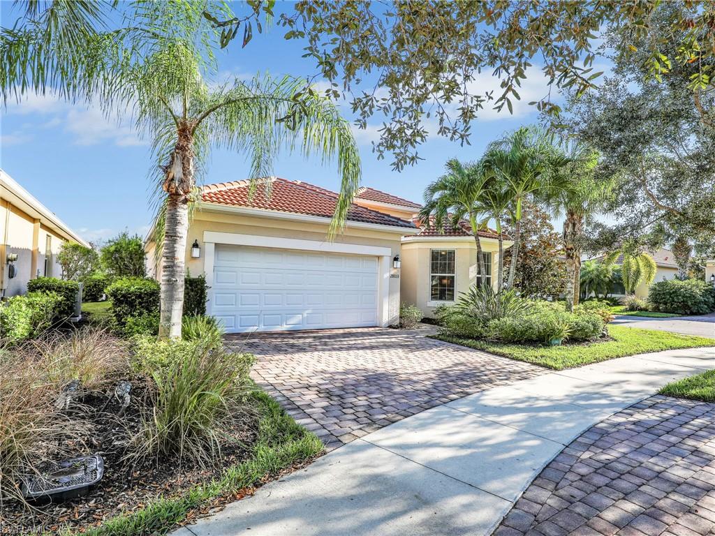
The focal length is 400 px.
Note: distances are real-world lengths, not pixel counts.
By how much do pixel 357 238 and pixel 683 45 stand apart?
9188 mm

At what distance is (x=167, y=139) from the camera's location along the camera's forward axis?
23.0 ft

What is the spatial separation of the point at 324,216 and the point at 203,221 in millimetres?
3369

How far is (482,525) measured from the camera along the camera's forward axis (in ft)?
9.13

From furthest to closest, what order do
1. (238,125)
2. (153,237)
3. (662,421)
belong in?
(153,237) > (238,125) > (662,421)

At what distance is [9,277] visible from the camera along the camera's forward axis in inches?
437

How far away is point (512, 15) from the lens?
4.25 meters

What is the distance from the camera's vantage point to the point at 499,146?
475 inches

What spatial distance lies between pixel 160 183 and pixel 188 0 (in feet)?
9.50

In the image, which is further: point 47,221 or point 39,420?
point 47,221

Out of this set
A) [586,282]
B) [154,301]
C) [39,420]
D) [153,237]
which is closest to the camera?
[39,420]

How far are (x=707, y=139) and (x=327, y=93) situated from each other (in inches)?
273

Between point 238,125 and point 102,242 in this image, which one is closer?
point 238,125

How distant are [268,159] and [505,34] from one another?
4577 millimetres

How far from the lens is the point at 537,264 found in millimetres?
17109

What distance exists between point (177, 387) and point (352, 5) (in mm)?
4181

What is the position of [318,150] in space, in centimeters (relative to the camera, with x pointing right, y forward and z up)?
(-69, 703, 207)

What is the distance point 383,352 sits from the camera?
361 inches

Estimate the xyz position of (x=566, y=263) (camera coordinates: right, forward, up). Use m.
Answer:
(8.16, 15.59, 0.18)

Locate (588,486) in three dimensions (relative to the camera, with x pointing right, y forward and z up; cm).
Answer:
(193, 334, -183)

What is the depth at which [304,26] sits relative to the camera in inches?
165

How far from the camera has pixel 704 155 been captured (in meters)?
7.12
